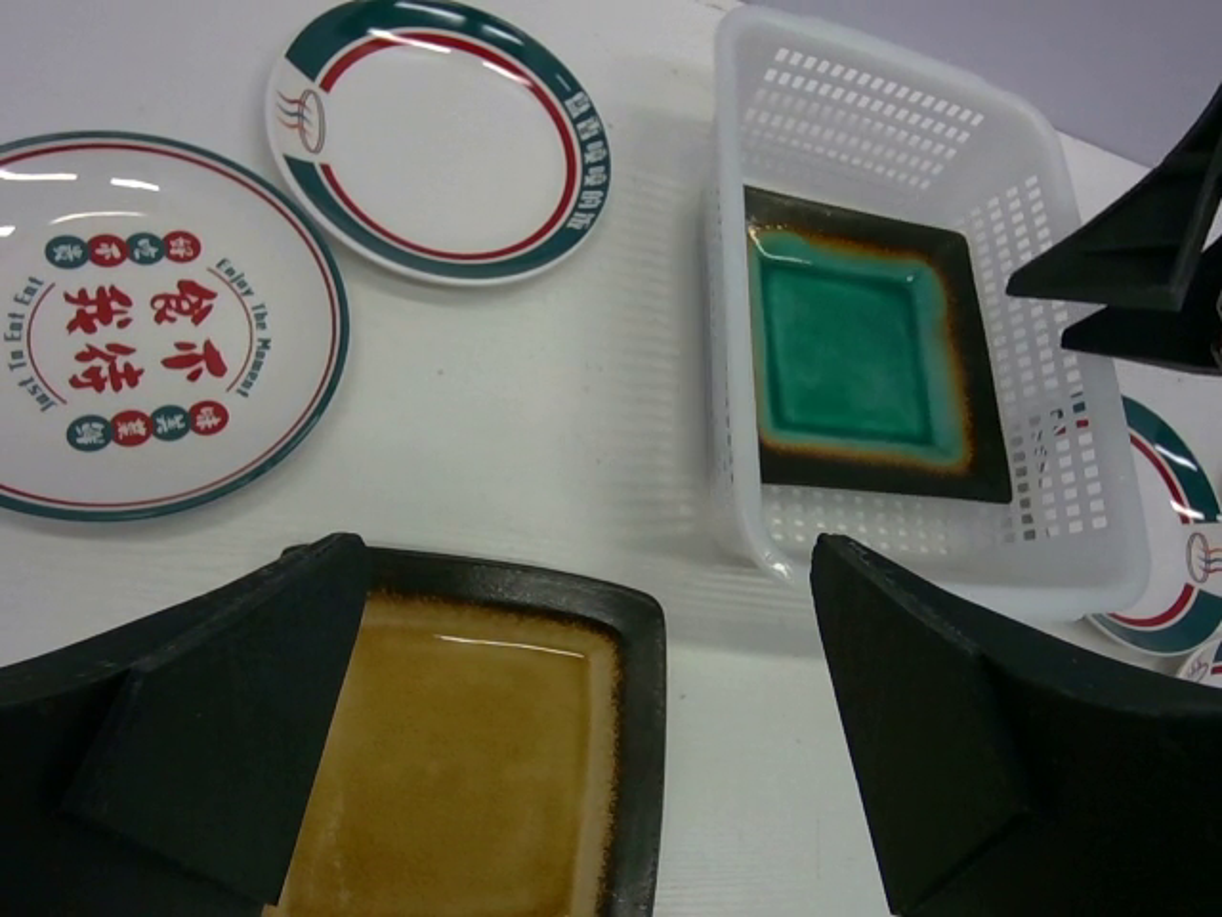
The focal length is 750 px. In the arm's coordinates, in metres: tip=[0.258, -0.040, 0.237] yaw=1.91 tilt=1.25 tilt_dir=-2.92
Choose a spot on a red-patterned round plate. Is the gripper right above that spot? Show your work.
Red-patterned round plate: at (134, 316)
Going straight down, the gripper lands at: (435, 659)
Gap right in the image ≈ -0.159 m
Gap up in the image ≈ 0.158 m
Image right, in the arm's axes = (cos(yaw), sin(yaw)) = (cos(1.91), sin(1.91)) = (-0.333, 0.943)
Image up, in the arm's axes = (-sin(yaw), cos(yaw)) = (-0.943, -0.333)
Move = gap right · image right + gap up · image up = -0.159 · (-0.333, 0.943) + 0.158 · (-0.943, -0.333) = (-0.096, -0.203) m
Goal = tip + move = (0.258, -0.040) + (-0.096, -0.203) = (0.162, -0.243) m
Length of the move = √((-0.096)² + (-0.203)²) = 0.225 m
Lined up (within 0.02 m)? 0.225 ≥ 0.02, so no
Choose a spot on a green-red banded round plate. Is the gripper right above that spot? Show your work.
Green-red banded round plate: at (449, 134)
Going straight down, the gripper lands at: (435, 659)
Gap right in the image ≈ -0.019 m
Gap up in the image ≈ 0.308 m
Image right, in the arm's axes = (cos(yaw), sin(yaw)) = (cos(1.91), sin(1.91)) = (-0.333, 0.943)
Image up, in the arm's axes = (-sin(yaw), cos(yaw)) = (-0.943, -0.333)
Move = gap right · image right + gap up · image up = -0.019 · (-0.333, 0.943) + 0.308 · (-0.943, -0.333) = (-0.284, -0.120) m
Goal = tip + move = (0.258, -0.040) + (-0.284, -0.120) = (-0.026, -0.160) m
Length of the move = √((-0.284)² + (-0.120)²) = 0.308 m
Lined up (within 0.02 m)? 0.308 ≥ 0.02, so no
